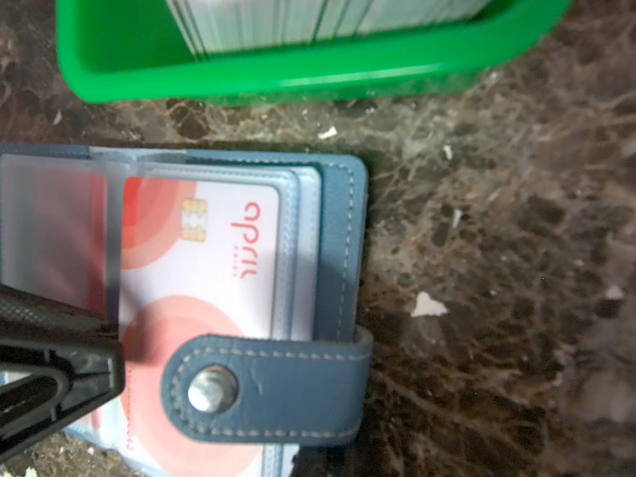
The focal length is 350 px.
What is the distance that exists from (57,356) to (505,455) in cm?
12.0

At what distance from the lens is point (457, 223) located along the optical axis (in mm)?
84

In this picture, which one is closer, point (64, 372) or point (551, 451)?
point (551, 451)

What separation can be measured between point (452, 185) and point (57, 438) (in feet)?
0.604

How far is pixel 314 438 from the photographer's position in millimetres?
74

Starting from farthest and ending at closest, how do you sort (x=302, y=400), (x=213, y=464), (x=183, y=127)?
(x=183, y=127)
(x=213, y=464)
(x=302, y=400)

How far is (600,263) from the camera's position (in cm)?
7.3

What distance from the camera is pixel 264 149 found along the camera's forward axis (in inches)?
4.15

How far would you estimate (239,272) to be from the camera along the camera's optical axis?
89 mm

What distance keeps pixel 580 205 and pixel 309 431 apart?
7.4cm

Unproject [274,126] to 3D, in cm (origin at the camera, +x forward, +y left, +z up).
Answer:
(10.4, 1.2, 3.1)

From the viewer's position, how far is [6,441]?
0.090 meters

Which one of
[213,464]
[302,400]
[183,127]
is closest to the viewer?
[302,400]

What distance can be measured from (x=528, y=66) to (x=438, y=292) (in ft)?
0.173

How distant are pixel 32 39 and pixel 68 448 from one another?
15.9 centimetres

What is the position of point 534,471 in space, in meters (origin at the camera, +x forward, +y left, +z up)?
(0.080, -0.051, -0.051)

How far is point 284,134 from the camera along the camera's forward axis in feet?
0.337

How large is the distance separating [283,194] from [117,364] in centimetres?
7.1

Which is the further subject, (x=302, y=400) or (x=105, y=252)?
(x=105, y=252)

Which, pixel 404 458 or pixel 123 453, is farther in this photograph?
pixel 123 453

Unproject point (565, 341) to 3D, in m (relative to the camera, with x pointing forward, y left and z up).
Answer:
(0.076, -0.056, -0.022)

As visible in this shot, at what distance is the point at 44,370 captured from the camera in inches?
3.79

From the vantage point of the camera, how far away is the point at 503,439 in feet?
0.269
